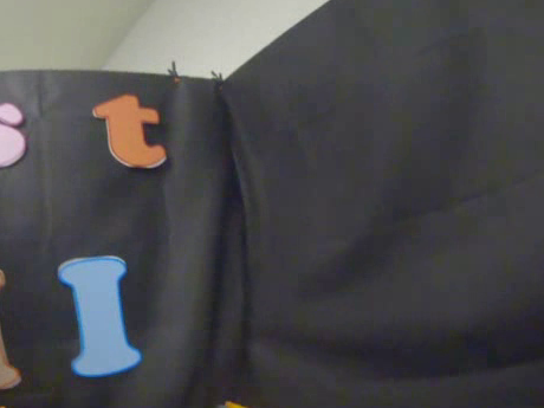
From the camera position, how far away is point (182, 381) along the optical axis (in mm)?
795

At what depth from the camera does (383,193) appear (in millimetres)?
797

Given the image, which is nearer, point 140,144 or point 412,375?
point 412,375

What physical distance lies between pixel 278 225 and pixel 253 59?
601mm

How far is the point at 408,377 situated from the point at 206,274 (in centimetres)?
56.6

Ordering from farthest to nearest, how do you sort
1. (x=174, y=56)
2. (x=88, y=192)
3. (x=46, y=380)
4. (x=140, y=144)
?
(x=174, y=56) > (x=140, y=144) > (x=88, y=192) > (x=46, y=380)

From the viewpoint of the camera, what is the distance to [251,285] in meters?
1.00

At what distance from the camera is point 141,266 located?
85.9 centimetres

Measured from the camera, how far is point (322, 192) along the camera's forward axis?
91.0 centimetres

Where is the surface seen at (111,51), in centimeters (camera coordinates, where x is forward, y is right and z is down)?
(215.9, -93.1, -117.7)

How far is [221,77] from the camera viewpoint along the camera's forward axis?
51.82 inches

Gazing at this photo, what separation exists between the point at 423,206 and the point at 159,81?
2.920 ft

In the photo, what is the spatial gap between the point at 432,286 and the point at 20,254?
0.88 meters

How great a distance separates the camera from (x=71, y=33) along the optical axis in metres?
1.86

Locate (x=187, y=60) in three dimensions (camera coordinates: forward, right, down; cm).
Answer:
(151.8, -30.6, -70.7)

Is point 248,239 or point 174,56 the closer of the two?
point 248,239

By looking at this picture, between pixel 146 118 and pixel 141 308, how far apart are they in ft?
2.01

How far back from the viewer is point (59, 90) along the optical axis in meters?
0.94

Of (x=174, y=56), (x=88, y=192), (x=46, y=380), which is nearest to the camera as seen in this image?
(x=46, y=380)

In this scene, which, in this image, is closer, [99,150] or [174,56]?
[99,150]

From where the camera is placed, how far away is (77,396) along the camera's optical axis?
25.46 inches

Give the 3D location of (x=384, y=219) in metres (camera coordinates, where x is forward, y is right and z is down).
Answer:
(0.786, 0.245, 0.028)

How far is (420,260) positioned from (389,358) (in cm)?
22.6
